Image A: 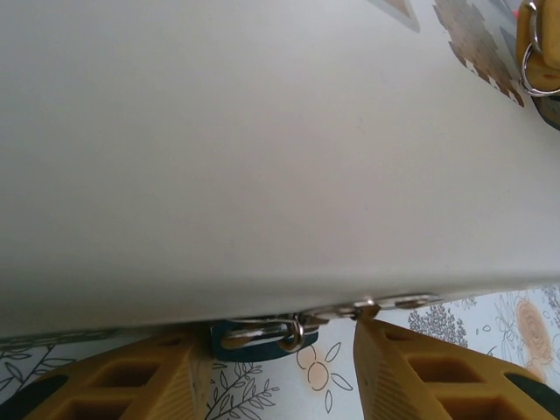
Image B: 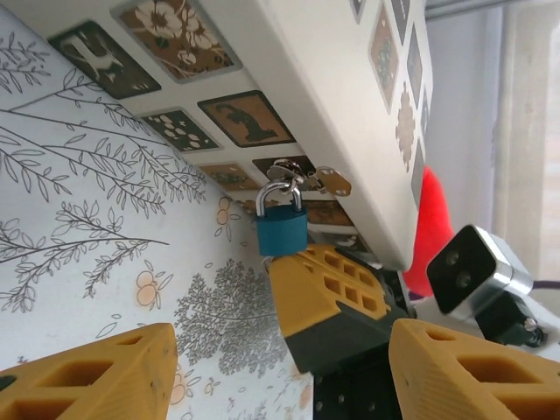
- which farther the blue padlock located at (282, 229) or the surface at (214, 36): blue padlock located at (282, 229)
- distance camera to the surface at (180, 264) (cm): 18
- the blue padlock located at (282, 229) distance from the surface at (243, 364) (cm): 11
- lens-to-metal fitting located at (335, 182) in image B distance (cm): 16
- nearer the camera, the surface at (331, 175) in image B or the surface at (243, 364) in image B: surface at (331, 175) in image B
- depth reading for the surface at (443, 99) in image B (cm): 75
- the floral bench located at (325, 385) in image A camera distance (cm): 12
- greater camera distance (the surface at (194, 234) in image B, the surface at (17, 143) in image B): surface at (194, 234) in image B
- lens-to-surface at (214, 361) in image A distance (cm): 10
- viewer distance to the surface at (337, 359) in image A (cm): 13
